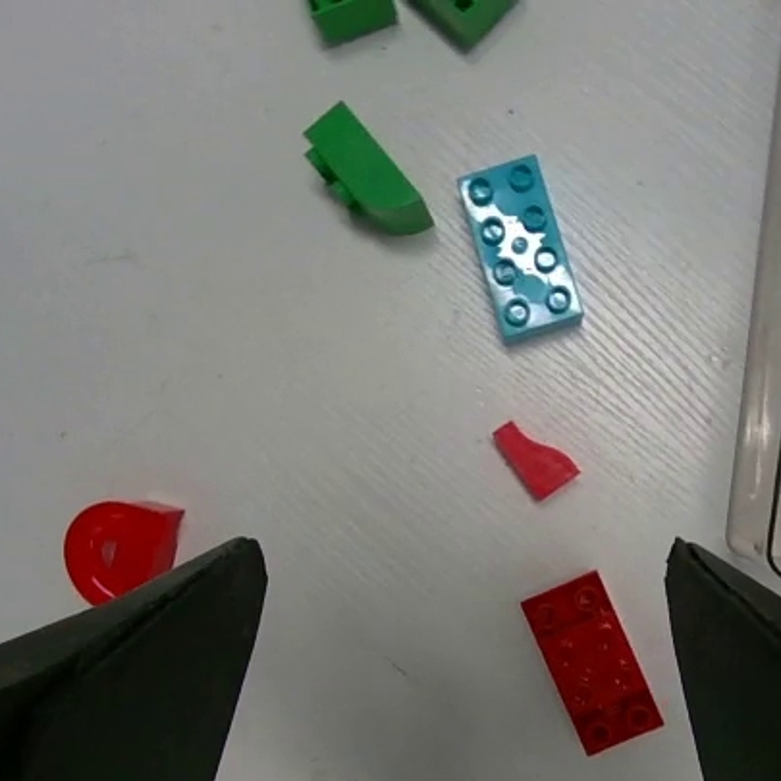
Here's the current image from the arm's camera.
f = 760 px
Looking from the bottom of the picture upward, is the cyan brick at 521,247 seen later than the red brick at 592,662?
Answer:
yes
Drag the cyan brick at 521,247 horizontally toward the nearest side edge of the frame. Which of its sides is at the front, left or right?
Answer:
right
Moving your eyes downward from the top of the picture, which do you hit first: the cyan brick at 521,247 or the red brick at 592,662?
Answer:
the cyan brick
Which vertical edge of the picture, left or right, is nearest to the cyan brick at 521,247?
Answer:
right
